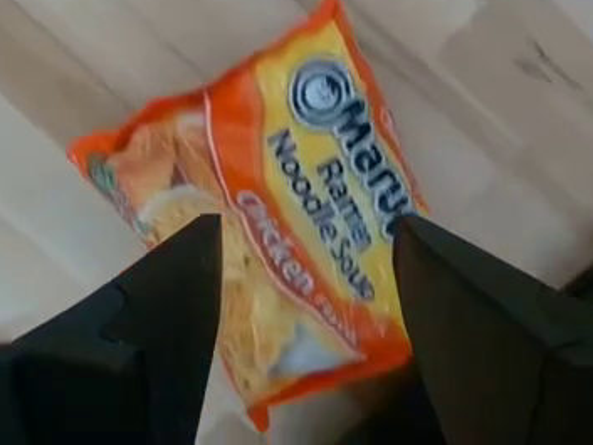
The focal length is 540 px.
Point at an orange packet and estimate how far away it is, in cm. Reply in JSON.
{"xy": [266, 150], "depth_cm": 17.5}
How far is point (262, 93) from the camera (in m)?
0.174
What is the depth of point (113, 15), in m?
0.207
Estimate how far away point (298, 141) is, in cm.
17.2
